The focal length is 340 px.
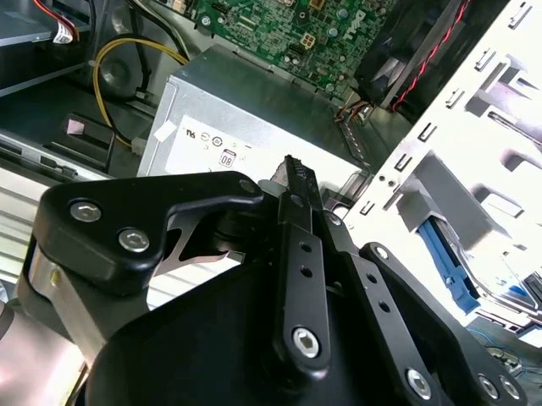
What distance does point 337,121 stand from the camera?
27.3cm

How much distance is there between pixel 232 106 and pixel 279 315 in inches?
6.26

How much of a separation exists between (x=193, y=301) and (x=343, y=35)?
11.82 inches

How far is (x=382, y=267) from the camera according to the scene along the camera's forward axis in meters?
0.106

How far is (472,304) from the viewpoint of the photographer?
277 millimetres

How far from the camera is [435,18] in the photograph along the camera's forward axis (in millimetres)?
183

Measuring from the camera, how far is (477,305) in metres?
0.273

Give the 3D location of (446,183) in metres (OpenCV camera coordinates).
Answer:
(0.179, -0.017, 0.337)

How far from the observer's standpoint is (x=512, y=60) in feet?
1.023

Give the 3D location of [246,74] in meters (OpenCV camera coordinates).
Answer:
(-0.019, -0.106, 0.279)

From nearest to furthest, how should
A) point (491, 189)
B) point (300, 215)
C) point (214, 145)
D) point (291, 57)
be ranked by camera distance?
point (300, 215) < point (214, 145) < point (291, 57) < point (491, 189)

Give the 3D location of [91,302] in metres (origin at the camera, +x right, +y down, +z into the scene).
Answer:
(-0.036, 0.021, 0.067)

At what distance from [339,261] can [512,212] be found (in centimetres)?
40.2

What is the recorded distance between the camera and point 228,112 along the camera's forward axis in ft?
0.666

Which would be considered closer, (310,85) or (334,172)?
(334,172)

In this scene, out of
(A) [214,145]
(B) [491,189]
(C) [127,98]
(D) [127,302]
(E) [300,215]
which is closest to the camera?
(D) [127,302]

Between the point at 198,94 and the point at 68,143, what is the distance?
0.315 feet

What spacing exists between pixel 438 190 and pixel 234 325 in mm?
332

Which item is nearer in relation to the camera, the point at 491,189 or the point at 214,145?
the point at 214,145

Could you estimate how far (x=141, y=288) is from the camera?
0.237 ft

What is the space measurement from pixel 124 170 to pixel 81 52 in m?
0.149

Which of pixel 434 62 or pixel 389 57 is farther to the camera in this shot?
pixel 389 57

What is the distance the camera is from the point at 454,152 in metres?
0.371
